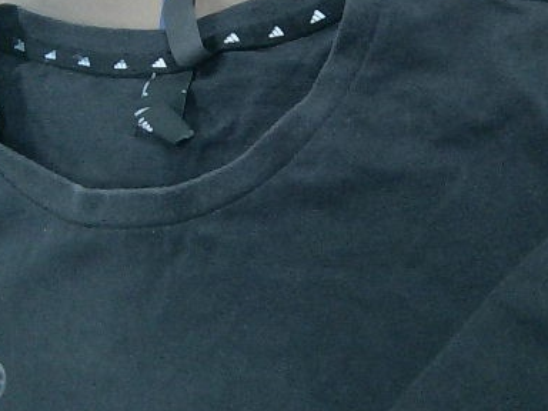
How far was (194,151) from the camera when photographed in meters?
0.278

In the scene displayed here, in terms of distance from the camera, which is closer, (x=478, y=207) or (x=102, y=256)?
(x=478, y=207)

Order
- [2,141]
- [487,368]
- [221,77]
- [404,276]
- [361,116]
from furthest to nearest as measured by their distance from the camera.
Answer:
[2,141]
[221,77]
[361,116]
[404,276]
[487,368]

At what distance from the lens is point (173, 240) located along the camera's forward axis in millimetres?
268

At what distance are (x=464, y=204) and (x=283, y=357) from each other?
8.6cm

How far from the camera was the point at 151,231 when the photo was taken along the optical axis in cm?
27.1

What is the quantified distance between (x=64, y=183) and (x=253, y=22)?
0.108 metres

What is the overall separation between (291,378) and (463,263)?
0.073m

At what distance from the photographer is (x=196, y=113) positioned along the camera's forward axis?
0.932ft

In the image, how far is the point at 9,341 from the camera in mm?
279

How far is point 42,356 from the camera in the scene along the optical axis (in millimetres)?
273

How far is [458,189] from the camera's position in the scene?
24.2cm

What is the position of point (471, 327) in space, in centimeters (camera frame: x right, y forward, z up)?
(6.6, 22.4, -4.1)

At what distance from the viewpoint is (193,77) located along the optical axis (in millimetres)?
290

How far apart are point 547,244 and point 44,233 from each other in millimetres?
201

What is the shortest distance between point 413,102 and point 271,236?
0.076 metres

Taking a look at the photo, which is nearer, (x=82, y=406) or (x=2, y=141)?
(x=82, y=406)

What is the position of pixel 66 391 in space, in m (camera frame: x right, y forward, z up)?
(-0.082, 0.266, -0.073)

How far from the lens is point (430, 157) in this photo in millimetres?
248

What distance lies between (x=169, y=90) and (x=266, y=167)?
61mm

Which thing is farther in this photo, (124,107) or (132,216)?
(124,107)

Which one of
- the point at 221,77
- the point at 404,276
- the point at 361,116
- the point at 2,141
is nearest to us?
the point at 404,276

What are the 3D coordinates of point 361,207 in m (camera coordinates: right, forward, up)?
(0.033, 0.250, -0.001)
